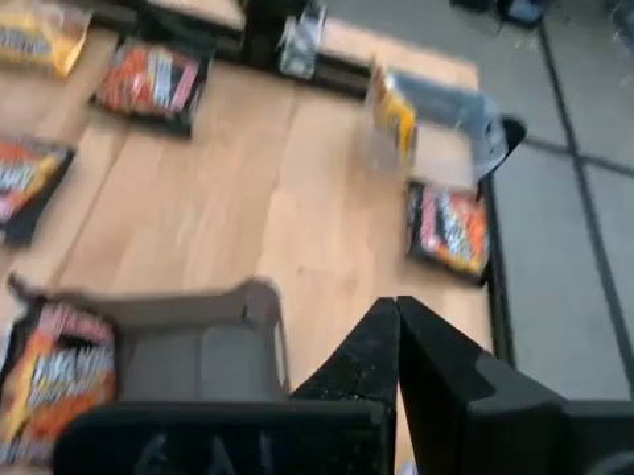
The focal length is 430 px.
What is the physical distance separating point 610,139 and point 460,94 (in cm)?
212.0

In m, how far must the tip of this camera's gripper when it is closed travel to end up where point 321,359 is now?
0.370

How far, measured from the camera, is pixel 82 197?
0.494 m

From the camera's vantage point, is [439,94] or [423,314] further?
[439,94]

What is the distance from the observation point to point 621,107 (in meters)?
2.438

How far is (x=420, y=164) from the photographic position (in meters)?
0.624

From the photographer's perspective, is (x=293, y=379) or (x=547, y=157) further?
(x=547, y=157)

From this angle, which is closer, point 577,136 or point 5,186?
point 5,186

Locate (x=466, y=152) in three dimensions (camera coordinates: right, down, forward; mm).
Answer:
(243, -138, 672)

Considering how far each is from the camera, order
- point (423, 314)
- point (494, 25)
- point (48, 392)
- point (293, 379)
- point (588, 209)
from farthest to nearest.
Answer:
point (494, 25), point (588, 209), point (293, 379), point (48, 392), point (423, 314)

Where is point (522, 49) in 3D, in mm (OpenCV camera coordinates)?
(1256, -1150, 2499)

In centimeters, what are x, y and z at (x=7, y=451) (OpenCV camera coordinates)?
(-18.7, 13.0, 27.0)

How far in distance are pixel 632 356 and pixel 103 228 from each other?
188.8cm

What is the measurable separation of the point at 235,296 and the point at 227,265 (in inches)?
2.45

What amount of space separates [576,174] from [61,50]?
2.193m

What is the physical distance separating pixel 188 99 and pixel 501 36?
8.392ft

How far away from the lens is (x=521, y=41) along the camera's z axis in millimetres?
2538

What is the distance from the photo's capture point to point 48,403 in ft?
0.974

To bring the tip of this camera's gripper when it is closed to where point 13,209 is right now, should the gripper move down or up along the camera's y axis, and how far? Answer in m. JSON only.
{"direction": "up", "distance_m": 0.048}

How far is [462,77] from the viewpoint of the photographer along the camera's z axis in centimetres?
76.8

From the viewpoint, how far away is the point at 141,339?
0.432 m

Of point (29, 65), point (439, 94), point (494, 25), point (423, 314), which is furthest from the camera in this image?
point (494, 25)

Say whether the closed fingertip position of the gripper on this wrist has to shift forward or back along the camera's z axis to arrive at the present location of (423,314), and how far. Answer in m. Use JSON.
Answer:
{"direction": "back", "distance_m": 0.018}

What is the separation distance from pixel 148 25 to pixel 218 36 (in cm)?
9.7

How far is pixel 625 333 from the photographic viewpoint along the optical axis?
5.297ft

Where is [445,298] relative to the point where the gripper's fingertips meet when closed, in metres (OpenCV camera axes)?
(0.145, 0.059, 0.422)

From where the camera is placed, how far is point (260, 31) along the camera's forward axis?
606 mm
